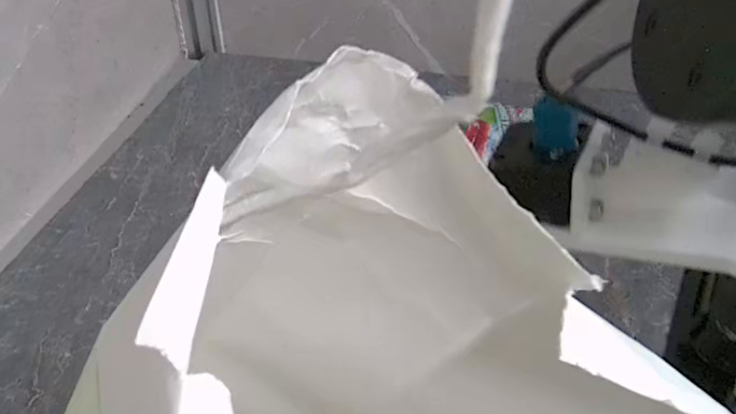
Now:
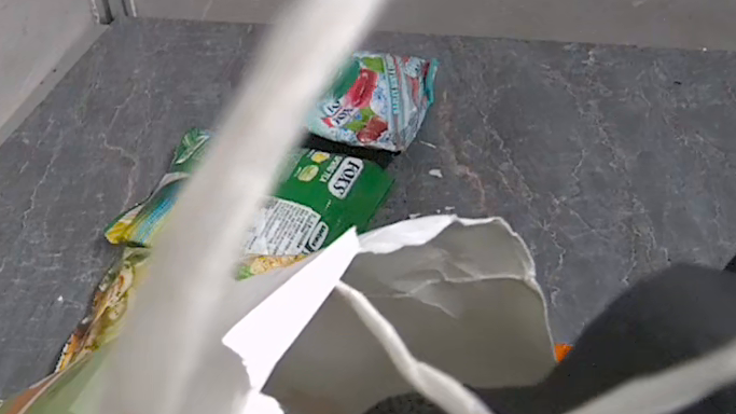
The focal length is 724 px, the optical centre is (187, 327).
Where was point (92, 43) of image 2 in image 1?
[180, 79]
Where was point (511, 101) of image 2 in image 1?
hidden
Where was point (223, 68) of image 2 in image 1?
hidden
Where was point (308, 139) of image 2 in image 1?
hidden
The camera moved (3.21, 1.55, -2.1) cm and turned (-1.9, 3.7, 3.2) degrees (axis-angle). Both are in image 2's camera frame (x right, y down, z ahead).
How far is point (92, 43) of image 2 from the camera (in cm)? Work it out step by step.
Same point in image 1: (180, 79)
Lens distortion: small, but non-square pixels can throw off triangulation
Depth by eye ≈ 78.0 cm
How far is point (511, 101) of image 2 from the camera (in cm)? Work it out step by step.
Same point in image 1: hidden, so can't triangulate
Depth by eye ≈ 57.3 cm
